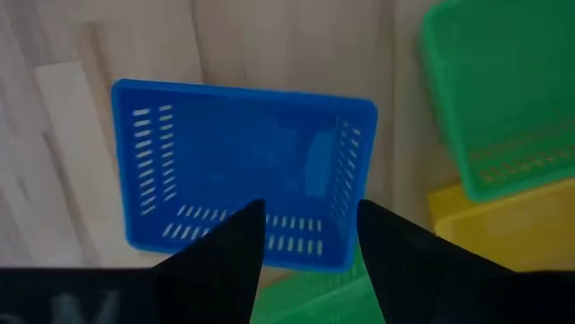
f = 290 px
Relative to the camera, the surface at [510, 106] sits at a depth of 20.4 cm.
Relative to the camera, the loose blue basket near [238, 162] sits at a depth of 22.6 cm.
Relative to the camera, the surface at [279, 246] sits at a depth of 19.6 cm.
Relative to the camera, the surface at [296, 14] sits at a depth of 19.5 cm.
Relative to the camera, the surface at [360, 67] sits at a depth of 20.3 cm.
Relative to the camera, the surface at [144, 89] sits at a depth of 16.1 cm.
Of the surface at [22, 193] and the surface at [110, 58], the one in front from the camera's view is the surface at [110, 58].
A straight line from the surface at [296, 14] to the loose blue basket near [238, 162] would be 11.3 cm long.
